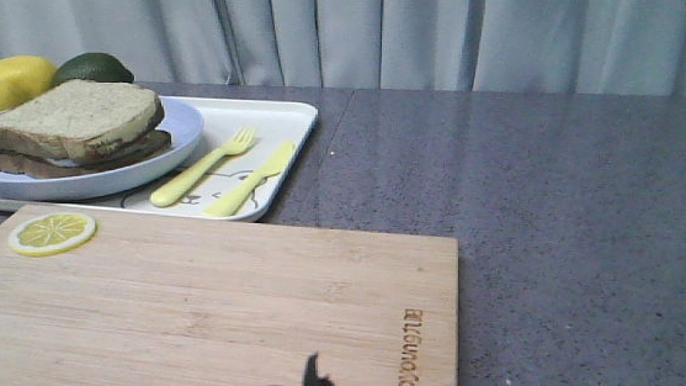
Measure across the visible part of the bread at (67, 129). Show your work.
Actual size ≈ 12.0 cm
Opposite edges: (19, 152), (150, 90)
Apparent size = √((150 − 19)² + (152 − 90)²) = 145 px
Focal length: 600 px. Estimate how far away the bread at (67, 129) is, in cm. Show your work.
Distance = focal length × actual size / apparent size = 600 × 12.0 / 145 = 49.7 cm
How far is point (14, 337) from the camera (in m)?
0.340
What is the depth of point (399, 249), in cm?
39.8
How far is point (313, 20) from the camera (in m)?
0.716
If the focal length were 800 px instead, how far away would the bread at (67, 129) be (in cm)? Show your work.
Distance = focal length × actual size / apparent size = 800 × 12.0 / 145 = 66.2 cm
